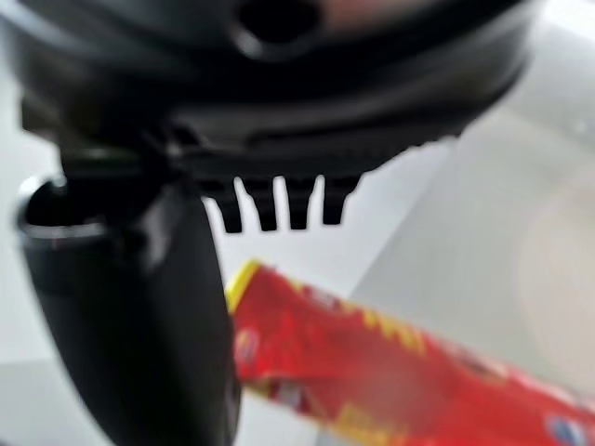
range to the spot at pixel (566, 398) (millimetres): 120
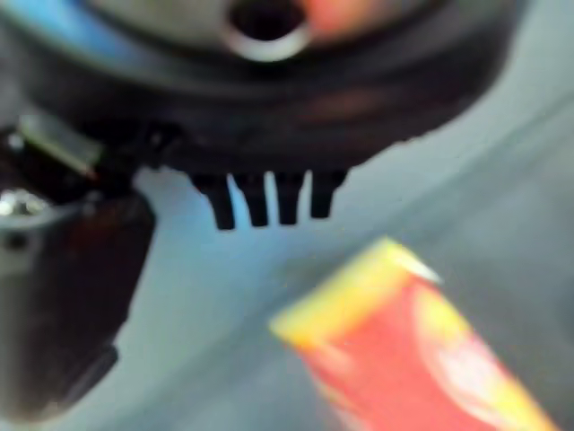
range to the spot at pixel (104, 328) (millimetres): 101
